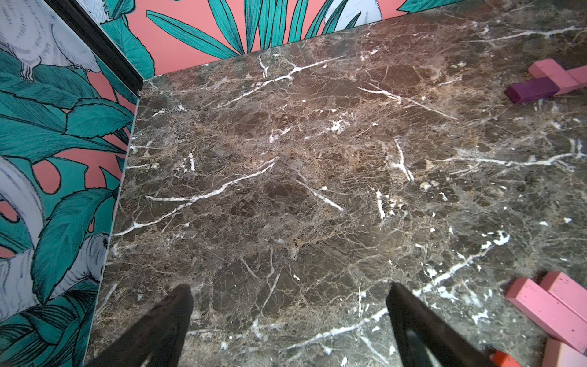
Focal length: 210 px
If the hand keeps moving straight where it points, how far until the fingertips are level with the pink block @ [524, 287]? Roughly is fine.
Approximately 9 centimetres
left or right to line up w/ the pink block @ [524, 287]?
Right
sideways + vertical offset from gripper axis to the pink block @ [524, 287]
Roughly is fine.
26 centimetres right, 11 centimetres down
